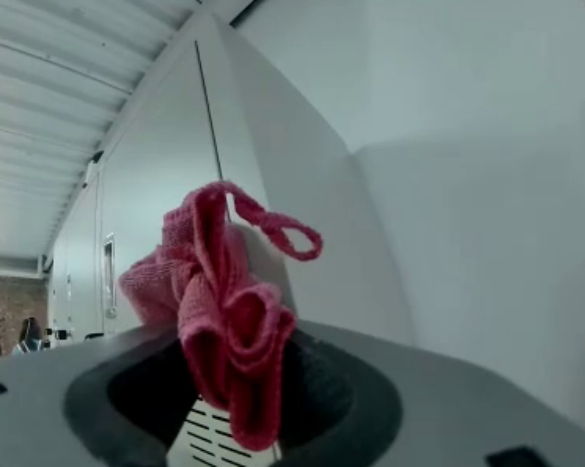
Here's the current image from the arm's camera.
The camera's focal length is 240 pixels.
[request] What's the camera's distance to point (x=220, y=373)? Roughly is fine.
[reply] 79 mm
[request] Report the depth value at point (x=404, y=386). Roughly is fine.
[reply] 61 mm
[request] How far is point (x=296, y=335) to point (x=180, y=293)? Roughly is fine.
[reply] 52 mm
[request] How far is point (x=433, y=337) from me, looking through this camera? Roughly is fine.
[reply] 435 mm
[request] Measure the straight-line distance from point (x=220, y=373) to point (x=404, y=386). Roughly is fine.
[reply] 60 mm
[request] Is the separation between point (x=180, y=293) and the camera under 200 mm? Return a boolean.
[reply] true
